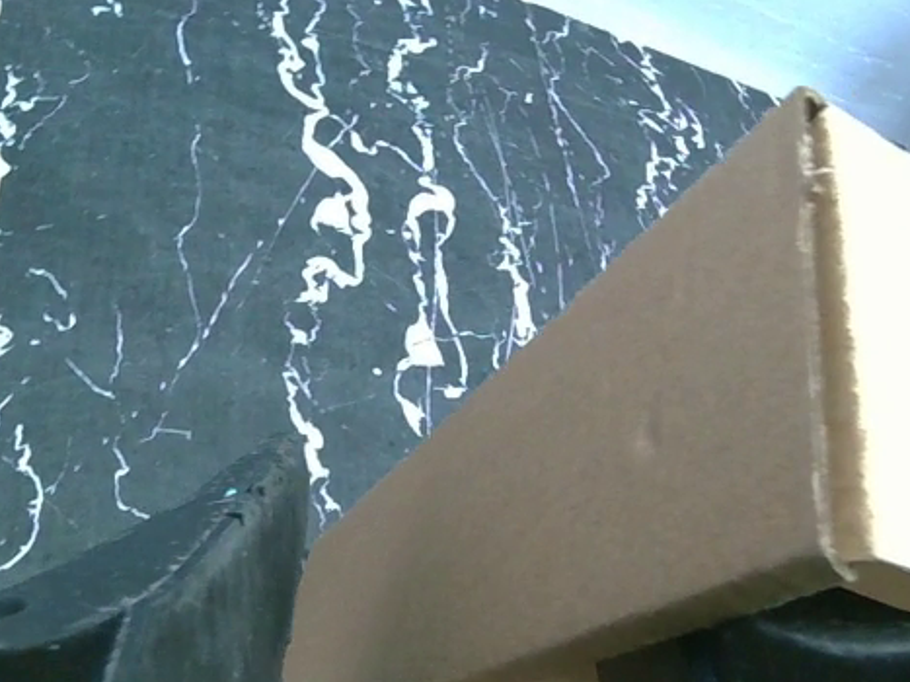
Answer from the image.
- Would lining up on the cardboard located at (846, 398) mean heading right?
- yes
